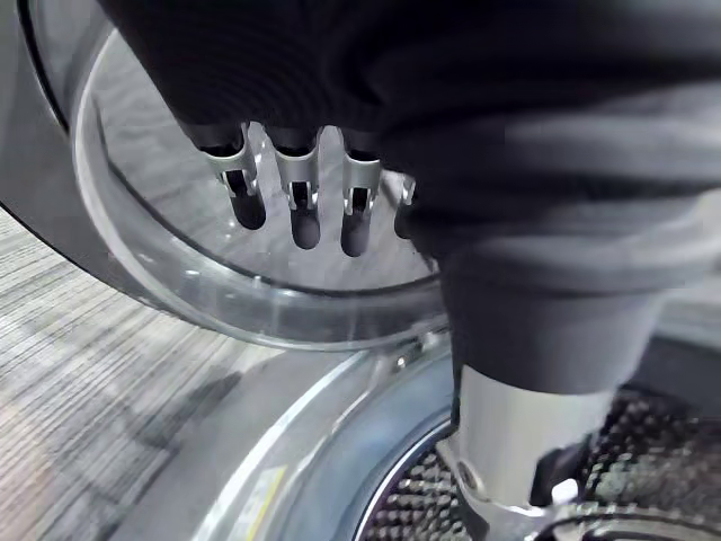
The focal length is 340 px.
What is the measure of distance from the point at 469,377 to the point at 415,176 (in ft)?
0.144

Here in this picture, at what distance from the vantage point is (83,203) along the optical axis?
0.164 metres

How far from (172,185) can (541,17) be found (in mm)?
219

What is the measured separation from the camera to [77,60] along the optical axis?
13.4 centimetres

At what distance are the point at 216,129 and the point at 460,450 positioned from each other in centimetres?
11.2

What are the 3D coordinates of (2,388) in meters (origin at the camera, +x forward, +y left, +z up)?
(0.347, 0.380, -0.111)

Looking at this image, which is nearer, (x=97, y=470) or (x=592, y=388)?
(x=592, y=388)

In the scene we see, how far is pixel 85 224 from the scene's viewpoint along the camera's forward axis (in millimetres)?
169

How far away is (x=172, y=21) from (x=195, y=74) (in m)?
0.011

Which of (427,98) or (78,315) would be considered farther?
(78,315)

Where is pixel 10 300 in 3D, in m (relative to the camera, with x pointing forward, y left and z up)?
(0.379, 0.404, -0.022)

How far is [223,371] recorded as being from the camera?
0.544m

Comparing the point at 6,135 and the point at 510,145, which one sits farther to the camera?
the point at 6,135

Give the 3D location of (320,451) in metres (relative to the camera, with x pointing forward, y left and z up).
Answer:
(0.305, 0.044, -0.153)

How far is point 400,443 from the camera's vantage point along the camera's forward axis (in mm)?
293

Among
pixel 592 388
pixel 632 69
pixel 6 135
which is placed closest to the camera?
pixel 632 69

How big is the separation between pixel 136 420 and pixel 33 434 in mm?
98

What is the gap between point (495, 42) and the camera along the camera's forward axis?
0.141ft

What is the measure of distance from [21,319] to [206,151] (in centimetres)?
43.5

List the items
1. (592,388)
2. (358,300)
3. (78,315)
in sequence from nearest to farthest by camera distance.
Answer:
(592,388) → (358,300) → (78,315)

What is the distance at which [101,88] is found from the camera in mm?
152

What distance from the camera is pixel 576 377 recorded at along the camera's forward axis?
0.063 metres

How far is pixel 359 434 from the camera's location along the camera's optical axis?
304 mm
